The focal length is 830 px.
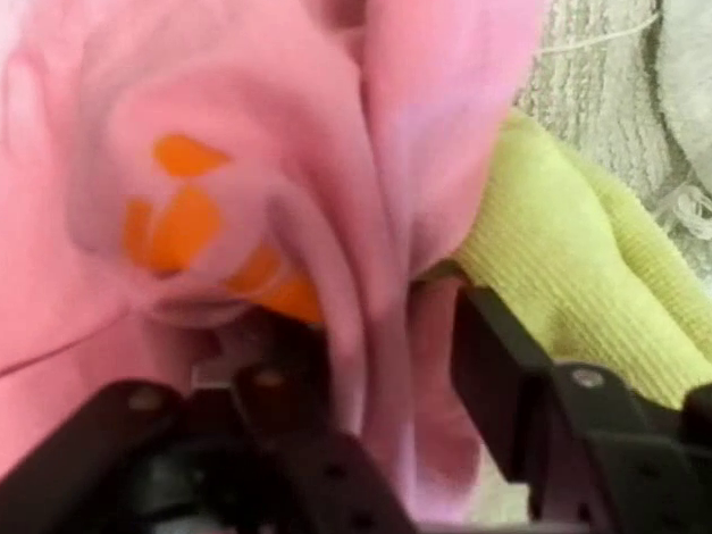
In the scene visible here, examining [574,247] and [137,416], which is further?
[574,247]

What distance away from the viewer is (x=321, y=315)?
0.476ft

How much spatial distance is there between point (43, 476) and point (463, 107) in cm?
9.3

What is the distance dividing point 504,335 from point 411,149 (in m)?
0.036

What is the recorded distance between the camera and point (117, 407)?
0.375ft

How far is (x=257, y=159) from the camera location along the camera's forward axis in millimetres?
139

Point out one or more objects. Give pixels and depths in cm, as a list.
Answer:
- yellow cloth [606,266]: 17.5 cm

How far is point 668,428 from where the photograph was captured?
0.430 feet

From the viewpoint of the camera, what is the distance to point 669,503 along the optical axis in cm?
9.9

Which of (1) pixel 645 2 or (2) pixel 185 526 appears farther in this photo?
(1) pixel 645 2

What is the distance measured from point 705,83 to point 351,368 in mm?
139

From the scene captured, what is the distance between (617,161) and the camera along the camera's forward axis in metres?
0.234

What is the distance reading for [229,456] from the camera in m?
0.117

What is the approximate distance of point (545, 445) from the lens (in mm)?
133

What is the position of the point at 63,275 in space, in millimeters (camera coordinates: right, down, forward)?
(-63, 2, 173)

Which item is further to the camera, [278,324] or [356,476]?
[278,324]

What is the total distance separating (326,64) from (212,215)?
3.2cm

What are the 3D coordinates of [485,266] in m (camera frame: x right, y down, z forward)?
(0.026, 0.000, 0.177)
